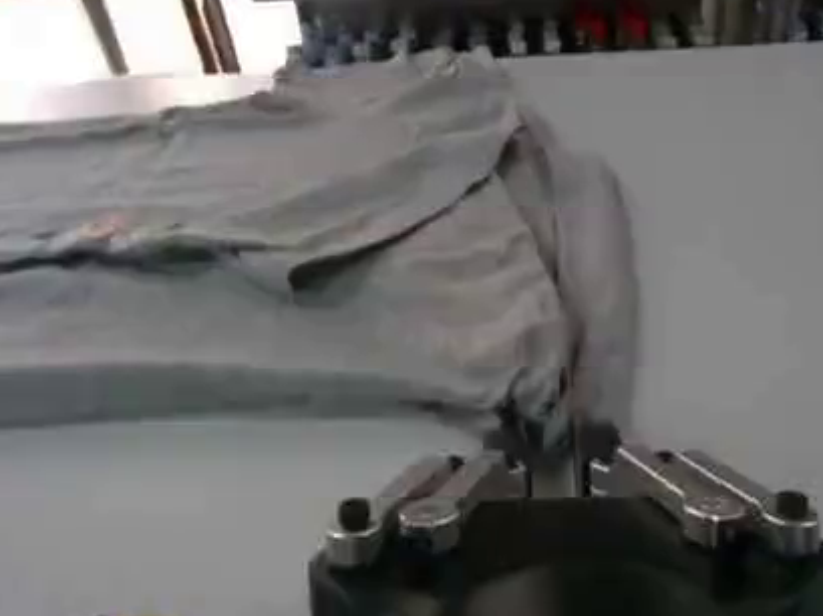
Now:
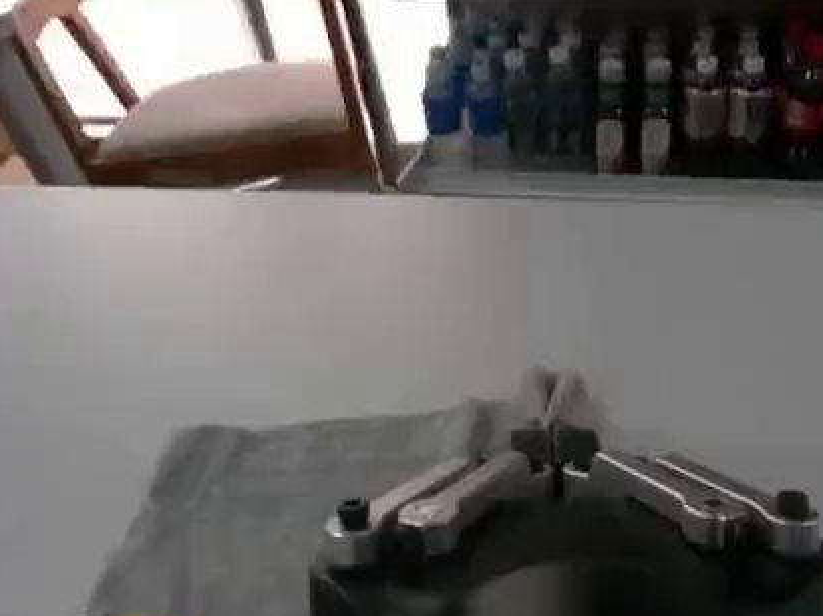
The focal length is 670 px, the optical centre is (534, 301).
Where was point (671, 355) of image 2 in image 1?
[457, 110]
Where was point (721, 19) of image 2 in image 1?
[529, 18]
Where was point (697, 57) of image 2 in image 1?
[510, 41]
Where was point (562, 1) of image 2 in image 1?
[398, 1]
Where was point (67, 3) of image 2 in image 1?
out of view
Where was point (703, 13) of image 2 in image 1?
[513, 12]
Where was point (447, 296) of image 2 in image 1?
[332, 103]
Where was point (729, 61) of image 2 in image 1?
[535, 43]
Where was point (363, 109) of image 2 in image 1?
hidden
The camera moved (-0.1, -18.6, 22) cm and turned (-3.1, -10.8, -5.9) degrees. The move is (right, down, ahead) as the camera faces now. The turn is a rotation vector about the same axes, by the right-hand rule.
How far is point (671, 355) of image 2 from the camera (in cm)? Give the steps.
Match in image 1: (457, 110)
Lens distortion: small
Without the rotation = (457, 110) rotated by (3.1, 10.8, 5.9) degrees = (606, 70)
Disparity in y = 70 - 355 = -285 px
Pixels from centre = 70 - 301 = -231 px
Depth = (focal length * move down - pixels from centre * move ahead) / disparity = (670 * (-18.6) - (-231) * 22) / (-285) = (-12462 - (-5082)) / (-285) = -7380 / (-285) = 25.9 cm
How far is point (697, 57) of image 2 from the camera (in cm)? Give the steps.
Match in image 1: (510, 41)
Lens distortion: small
Without the rotation = (510, 41) rotated by (3.1, 10.8, 5.9) degrees = (668, 0)
Disparity in y = 0 - 57 = -57 px
Pixels from centre = 0 - 301 = -301 px
Depth = (focal length * move down - pixels from centre * move ahead) / disparity = (670 * (-18.6) - (-301) * 22) / (-57) = (-12462 - (-6622)) / (-57) = -5840 / (-57) = 102.5 cm
